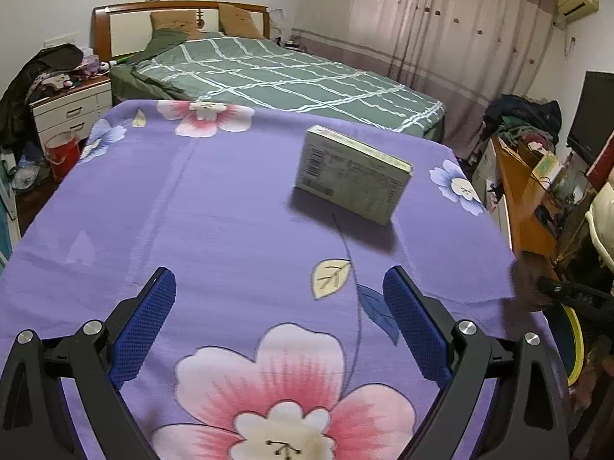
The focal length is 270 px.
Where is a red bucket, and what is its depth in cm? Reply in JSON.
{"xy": [61, 155], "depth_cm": 121.1}
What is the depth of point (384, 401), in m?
0.137
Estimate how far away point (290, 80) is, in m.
1.441
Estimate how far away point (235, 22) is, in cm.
214.8
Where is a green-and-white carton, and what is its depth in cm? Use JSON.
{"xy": [351, 175], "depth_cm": 27.4}
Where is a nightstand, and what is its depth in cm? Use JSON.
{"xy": [72, 113], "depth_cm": 130.4}
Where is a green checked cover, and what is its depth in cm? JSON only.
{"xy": [278, 80], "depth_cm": 138.3}
